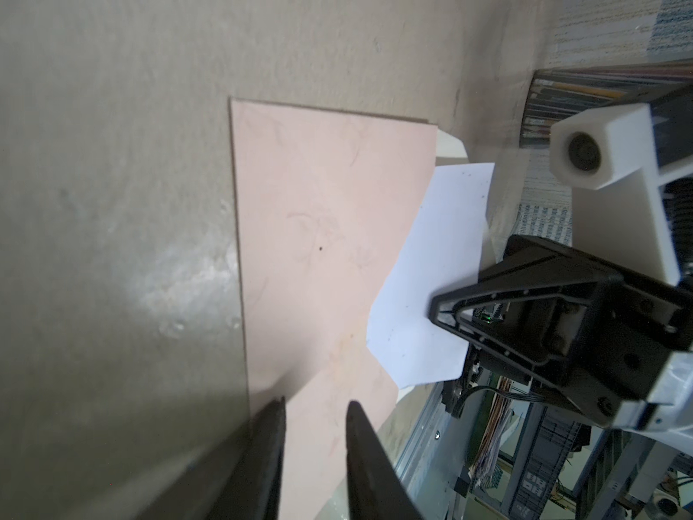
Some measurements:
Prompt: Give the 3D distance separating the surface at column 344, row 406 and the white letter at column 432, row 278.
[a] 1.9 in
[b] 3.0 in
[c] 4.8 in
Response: b

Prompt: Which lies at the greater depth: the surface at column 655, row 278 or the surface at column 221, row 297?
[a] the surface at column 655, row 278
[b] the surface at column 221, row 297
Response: a

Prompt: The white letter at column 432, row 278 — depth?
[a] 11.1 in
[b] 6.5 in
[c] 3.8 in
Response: b

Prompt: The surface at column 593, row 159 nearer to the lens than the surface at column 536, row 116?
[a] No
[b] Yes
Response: b

